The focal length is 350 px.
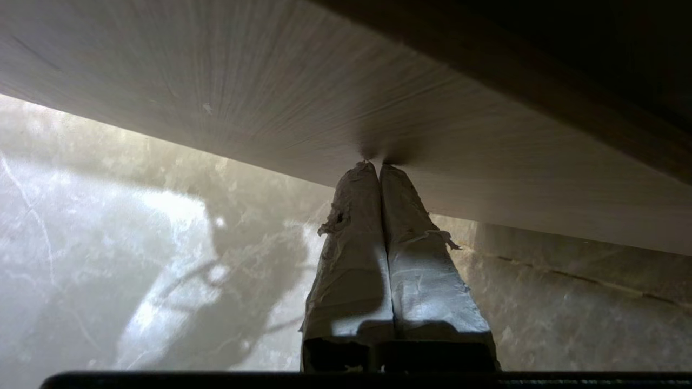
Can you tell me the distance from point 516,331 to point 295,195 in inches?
11.97

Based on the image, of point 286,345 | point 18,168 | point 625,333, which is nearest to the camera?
point 625,333

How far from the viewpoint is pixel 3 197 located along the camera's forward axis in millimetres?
311

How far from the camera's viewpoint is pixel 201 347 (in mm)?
404

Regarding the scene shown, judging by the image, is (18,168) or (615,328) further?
(18,168)

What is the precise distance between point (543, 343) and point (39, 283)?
0.437 meters

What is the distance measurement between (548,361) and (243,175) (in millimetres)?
366

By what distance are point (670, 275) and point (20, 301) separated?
1.630 ft

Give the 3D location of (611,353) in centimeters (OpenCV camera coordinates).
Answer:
(14.8, 9.0, 19.2)

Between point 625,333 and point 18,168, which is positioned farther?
point 18,168

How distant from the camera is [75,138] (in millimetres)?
343

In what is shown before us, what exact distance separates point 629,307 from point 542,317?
57mm

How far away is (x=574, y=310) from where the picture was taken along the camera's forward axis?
0.708 feet

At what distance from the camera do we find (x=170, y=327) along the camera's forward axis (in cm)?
38.7

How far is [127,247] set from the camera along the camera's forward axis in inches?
14.40

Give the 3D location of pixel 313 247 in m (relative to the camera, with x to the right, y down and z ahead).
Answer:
(-0.047, 0.072, 0.474)

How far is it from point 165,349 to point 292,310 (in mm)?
152

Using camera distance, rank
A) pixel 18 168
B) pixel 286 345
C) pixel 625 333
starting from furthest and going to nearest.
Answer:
pixel 286 345
pixel 18 168
pixel 625 333

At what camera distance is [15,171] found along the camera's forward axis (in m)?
0.315

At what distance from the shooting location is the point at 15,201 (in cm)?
31.5

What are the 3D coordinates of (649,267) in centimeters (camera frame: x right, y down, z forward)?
(16.3, 4.0, 18.4)

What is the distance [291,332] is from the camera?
0.457 m

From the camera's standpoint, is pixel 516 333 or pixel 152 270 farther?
pixel 152 270
